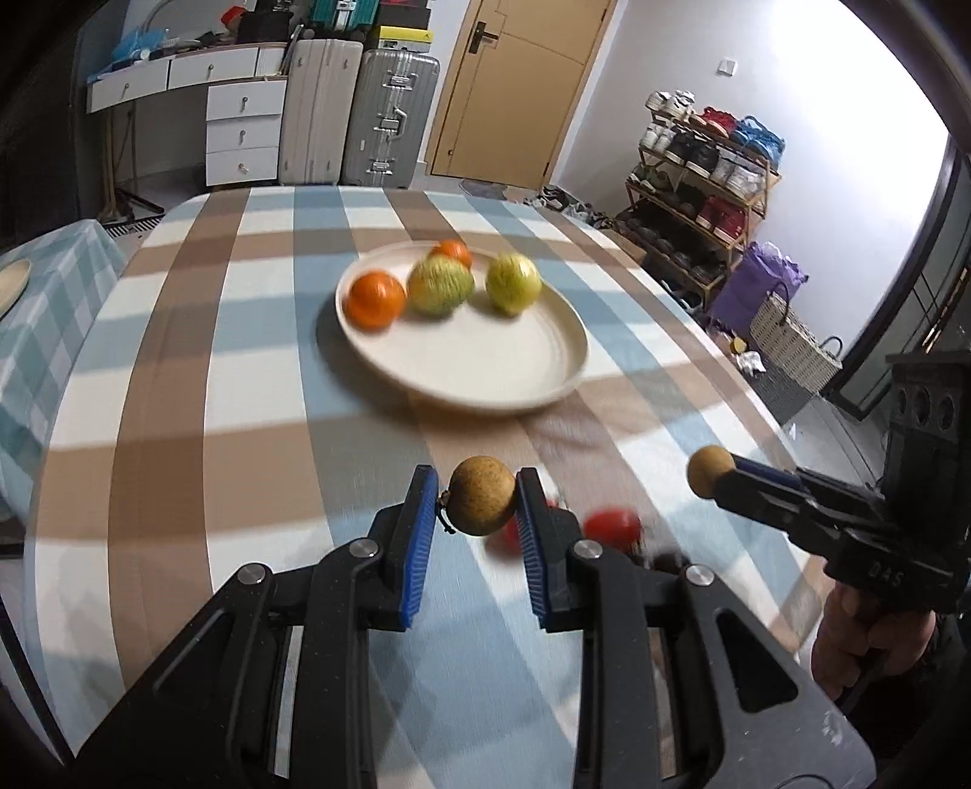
In the comparison between the small brown fruit seen at (480,505) and the smooth yellow-green fruit seen at (514,283), the closer to the camera is the small brown fruit.
The shoe rack seen at (753,206) appears at a camera distance of 1.15 metres.
The true width of the smooth yellow-green fruit seen at (514,283) is 0.05 metres.
The z-distance from the camera to the cream plate seen at (480,360) is 0.28 metres.
